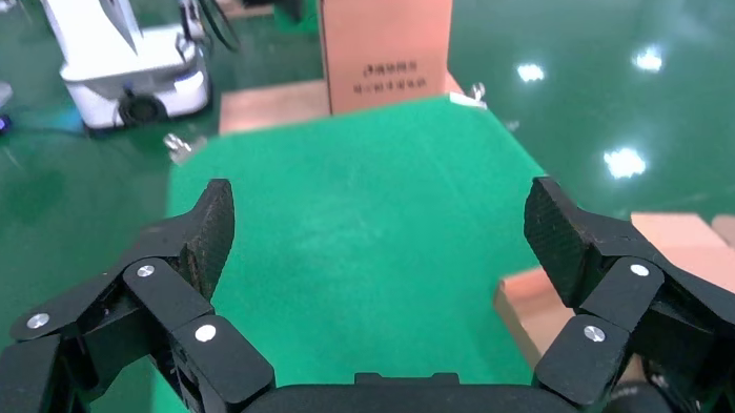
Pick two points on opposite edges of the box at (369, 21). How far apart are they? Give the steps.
Actual size ≈ 40.6 cm
Endpoints: (319, 25), (451, 16)
Apparent size = √((451 − 319)² + (25 − 16)²) = 132 px
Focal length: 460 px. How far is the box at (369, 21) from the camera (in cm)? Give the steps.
Distance = focal length × actual size / apparent size = 460 × 40.6 / 132 = 141.5 cm
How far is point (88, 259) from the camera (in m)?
1.532
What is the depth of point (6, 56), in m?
2.829
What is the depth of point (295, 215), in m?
0.691
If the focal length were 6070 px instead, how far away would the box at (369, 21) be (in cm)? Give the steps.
Distance = focal length × actual size / apparent size = 6070 × 40.6 / 132 = 1867.0 cm
